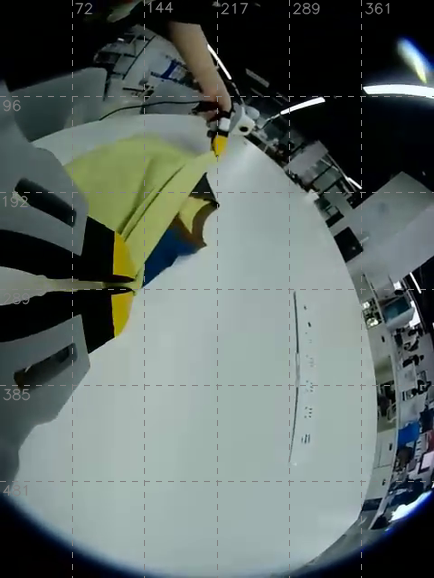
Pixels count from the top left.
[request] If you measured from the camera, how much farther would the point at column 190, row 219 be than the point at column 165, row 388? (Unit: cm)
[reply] 11.3
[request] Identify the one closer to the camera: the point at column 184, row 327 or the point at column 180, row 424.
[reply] point at column 180, row 424
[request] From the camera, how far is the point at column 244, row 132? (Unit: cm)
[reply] 36.7
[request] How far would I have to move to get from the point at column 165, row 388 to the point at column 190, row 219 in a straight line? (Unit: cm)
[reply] 20.8
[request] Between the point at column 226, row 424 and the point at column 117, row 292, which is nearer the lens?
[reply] point at column 117, row 292
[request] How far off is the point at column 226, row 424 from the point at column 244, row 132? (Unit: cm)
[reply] 56.6
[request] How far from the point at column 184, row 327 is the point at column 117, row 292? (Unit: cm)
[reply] 9.2
